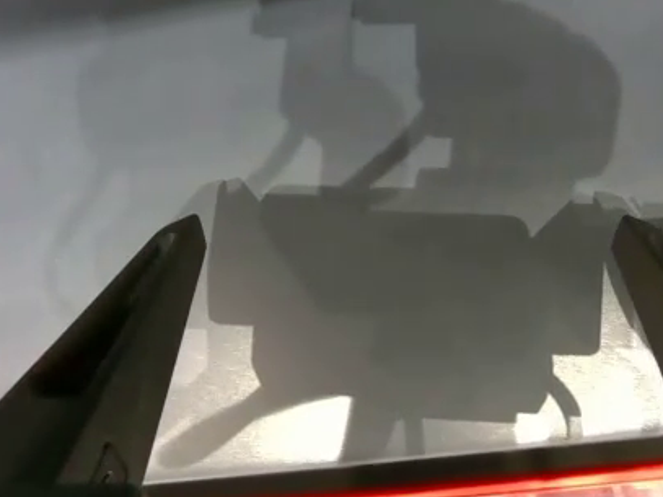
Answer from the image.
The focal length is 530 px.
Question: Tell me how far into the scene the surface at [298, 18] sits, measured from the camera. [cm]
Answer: Around 15.1 centimeters.

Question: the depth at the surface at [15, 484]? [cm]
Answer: Its depth is about 6.7 centimeters.

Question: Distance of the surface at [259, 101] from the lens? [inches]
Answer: It's 6.1 inches away.

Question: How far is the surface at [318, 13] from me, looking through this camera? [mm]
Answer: It's 150 millimeters away.

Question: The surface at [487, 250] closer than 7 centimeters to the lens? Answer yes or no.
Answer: no

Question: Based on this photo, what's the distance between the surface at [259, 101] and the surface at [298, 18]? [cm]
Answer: About 2.5 centimeters, straight-line.

